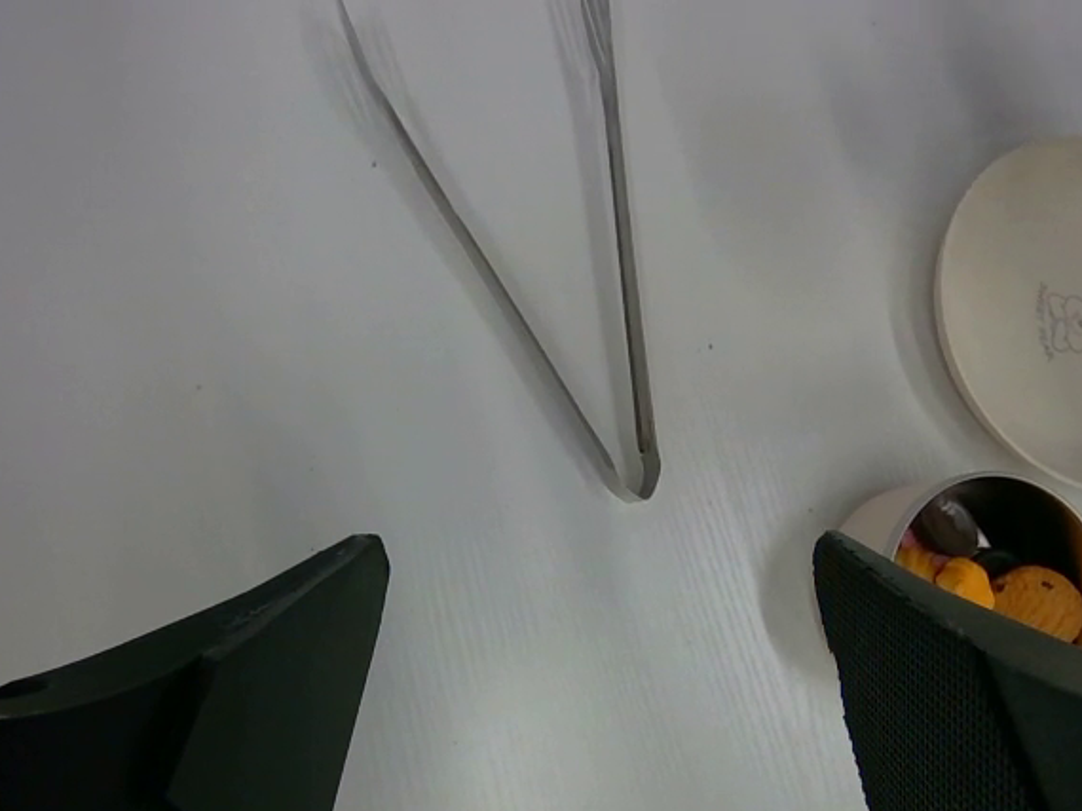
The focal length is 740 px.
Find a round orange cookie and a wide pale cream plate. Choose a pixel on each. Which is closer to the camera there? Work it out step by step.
Round orange cookie: at (1037, 597), depth ≈ 34.3 cm
Wide pale cream plate: at (1062, 264), depth ≈ 41.8 cm
Comparison: 34.3 < 41.8
Closer to the camera: round orange cookie
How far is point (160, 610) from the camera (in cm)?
31.5
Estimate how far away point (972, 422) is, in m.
0.40
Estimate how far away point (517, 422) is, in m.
0.35
